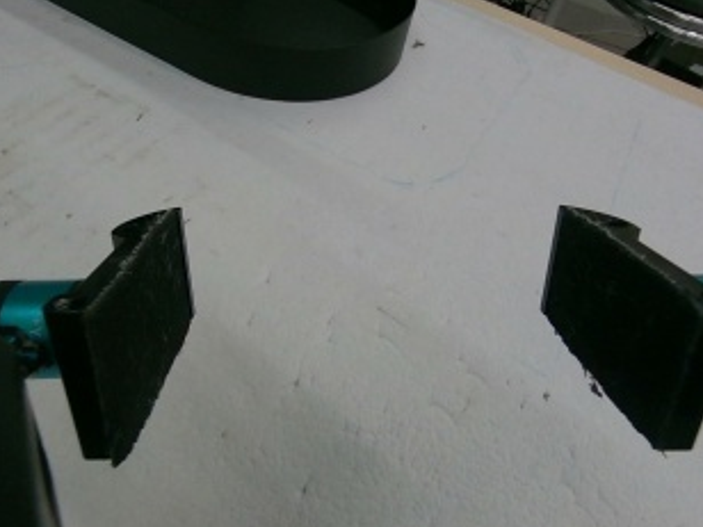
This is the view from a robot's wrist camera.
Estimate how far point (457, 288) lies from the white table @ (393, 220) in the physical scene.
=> 41mm
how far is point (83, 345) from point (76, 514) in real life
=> 86mm
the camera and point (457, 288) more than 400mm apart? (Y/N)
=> N
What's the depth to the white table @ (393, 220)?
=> 215mm
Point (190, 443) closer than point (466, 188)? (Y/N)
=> Y
